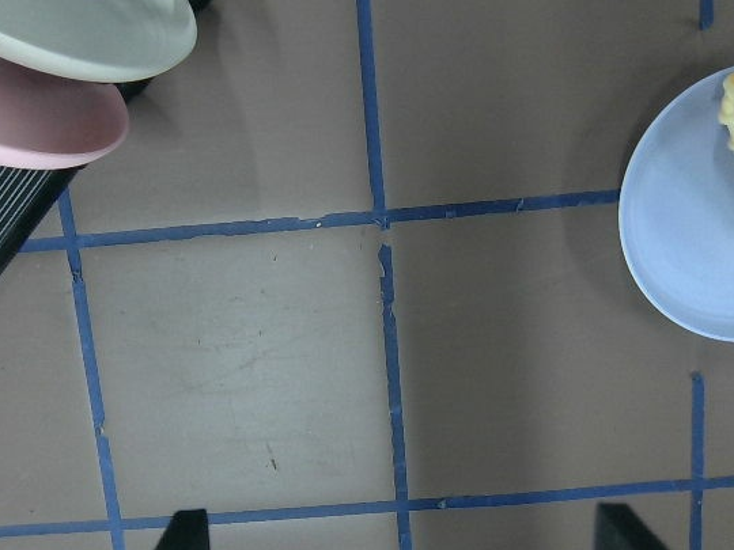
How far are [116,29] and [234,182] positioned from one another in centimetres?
13.2

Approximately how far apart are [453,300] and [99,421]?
11.91 inches

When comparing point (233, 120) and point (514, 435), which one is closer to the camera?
point (233, 120)

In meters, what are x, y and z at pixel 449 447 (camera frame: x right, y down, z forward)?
(0.067, 0.141, 0.511)

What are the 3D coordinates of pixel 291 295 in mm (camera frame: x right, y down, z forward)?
(-59, 16, 490)

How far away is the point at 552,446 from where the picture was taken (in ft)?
1.679

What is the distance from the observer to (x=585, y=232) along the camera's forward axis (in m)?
0.487

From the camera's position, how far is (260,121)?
0.470 meters

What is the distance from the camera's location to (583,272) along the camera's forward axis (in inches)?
19.34

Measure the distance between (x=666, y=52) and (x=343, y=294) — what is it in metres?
0.296

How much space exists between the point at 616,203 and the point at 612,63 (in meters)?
0.102

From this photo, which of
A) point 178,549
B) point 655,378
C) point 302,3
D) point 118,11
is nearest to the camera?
point 178,549

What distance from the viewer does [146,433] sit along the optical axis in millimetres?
506

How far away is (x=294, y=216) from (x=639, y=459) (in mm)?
341

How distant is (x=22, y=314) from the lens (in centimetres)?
49.0

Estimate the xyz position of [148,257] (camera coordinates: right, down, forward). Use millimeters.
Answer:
(-169, -14, 484)

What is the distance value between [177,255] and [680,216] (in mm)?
384

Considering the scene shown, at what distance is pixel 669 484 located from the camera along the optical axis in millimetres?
518

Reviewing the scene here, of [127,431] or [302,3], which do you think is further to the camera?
[127,431]

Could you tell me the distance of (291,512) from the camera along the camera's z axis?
1.701ft

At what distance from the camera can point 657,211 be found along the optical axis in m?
0.479

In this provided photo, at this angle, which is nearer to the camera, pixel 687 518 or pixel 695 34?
pixel 695 34

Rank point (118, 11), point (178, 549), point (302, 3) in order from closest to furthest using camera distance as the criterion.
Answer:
1. point (178, 549)
2. point (118, 11)
3. point (302, 3)
